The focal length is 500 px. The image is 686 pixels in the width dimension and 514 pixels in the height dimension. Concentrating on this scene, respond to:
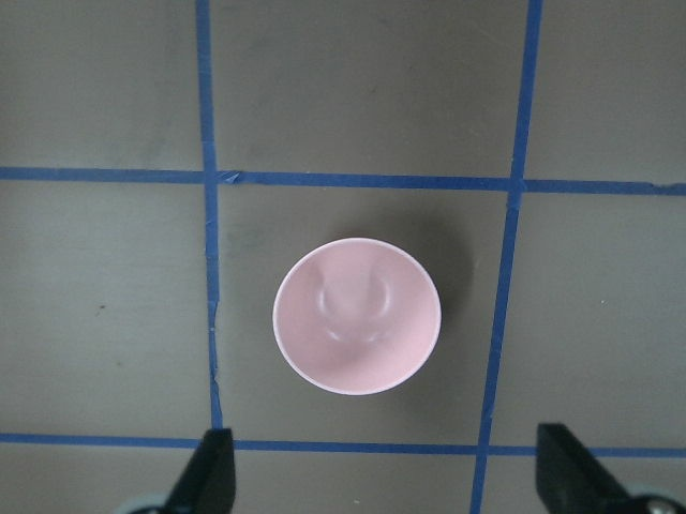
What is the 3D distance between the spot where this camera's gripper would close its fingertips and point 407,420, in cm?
29.4

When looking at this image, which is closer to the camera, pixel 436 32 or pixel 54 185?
pixel 436 32

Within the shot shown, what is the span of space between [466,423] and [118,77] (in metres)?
0.397

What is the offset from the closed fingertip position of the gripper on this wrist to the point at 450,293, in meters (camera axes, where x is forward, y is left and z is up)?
(0.248, -0.075, 0.029)

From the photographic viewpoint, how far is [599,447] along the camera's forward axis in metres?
0.445

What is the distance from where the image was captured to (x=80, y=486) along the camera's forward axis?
1.490 feet

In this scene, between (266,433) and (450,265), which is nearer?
(450,265)

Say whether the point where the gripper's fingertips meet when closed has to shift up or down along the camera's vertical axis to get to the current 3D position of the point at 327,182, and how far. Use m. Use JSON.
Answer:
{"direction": "up", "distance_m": 0.116}

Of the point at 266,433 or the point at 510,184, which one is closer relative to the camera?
the point at 510,184

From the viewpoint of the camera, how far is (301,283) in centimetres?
38.1

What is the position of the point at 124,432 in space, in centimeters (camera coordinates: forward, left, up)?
(44.0, 19.4, -15.4)

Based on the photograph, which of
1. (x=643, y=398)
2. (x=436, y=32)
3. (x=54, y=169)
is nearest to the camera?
(x=436, y=32)

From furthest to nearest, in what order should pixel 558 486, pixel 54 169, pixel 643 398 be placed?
pixel 643 398 → pixel 54 169 → pixel 558 486

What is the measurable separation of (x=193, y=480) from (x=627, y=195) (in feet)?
1.264

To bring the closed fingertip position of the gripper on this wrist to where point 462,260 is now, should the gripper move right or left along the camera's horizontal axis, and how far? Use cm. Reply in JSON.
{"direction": "right", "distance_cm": 8.3}

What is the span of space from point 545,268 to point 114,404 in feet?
1.254

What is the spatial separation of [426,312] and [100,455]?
321mm

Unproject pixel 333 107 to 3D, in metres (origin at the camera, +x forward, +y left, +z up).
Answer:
(0.368, 0.008, 0.112)

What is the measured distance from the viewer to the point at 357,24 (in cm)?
35.4

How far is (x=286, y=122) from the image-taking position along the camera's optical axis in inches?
14.61

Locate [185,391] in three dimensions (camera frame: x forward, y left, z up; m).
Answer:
(0.429, 0.137, -0.115)

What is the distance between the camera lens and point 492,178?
0.382 m

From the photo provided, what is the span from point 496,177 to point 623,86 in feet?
0.363

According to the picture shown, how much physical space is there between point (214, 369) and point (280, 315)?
10.5 cm

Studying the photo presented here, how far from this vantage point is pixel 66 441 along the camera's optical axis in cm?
44.2

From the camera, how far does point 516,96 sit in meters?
0.367

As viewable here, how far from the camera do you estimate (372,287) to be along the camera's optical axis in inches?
15.75
